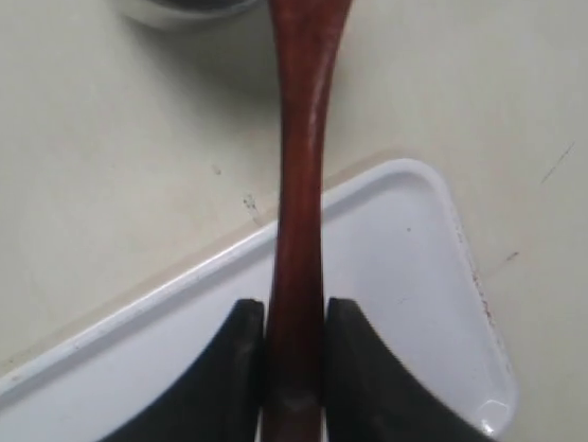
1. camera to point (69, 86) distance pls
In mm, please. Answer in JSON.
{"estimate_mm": 209}
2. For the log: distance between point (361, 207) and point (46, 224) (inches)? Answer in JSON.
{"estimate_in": 5.6}
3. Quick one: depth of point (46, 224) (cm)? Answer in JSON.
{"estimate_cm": 22.2}
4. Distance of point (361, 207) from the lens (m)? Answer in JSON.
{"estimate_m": 0.260}
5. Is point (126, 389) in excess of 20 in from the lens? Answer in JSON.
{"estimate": false}
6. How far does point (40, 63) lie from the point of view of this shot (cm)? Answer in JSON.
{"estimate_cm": 20.3}
